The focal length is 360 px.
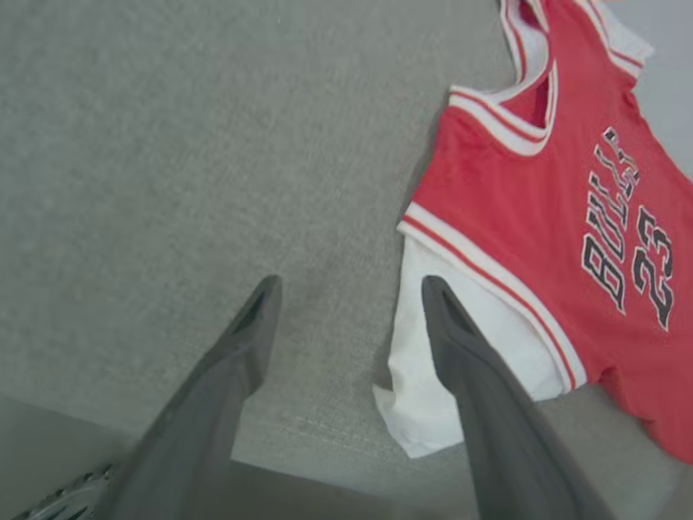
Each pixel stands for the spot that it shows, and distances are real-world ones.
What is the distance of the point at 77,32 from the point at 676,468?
475 mm

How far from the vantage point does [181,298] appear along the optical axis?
119mm

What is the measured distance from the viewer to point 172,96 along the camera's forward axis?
0.378ft

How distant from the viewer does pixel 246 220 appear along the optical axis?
0.425 feet

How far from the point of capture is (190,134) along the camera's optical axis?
0.12 m

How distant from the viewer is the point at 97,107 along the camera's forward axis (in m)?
0.10

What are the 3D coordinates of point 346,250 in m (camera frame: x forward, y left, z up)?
(0.148, 0.000, 0.004)

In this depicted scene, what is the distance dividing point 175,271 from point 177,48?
7.5cm

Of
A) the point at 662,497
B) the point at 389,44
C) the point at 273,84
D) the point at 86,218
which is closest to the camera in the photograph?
the point at 86,218

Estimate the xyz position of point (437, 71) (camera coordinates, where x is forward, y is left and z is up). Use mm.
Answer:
(170, -45, 92)

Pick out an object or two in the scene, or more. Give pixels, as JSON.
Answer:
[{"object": "white short sleeve", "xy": [411, 404]}]

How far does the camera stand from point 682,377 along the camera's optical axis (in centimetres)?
28.3

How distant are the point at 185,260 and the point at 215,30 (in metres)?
0.08

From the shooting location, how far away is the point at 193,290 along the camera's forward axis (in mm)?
121

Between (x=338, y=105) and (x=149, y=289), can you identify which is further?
(x=338, y=105)

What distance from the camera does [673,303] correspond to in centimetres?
28.4

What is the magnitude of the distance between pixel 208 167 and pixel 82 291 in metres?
0.06

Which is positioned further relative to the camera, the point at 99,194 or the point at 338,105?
the point at 338,105
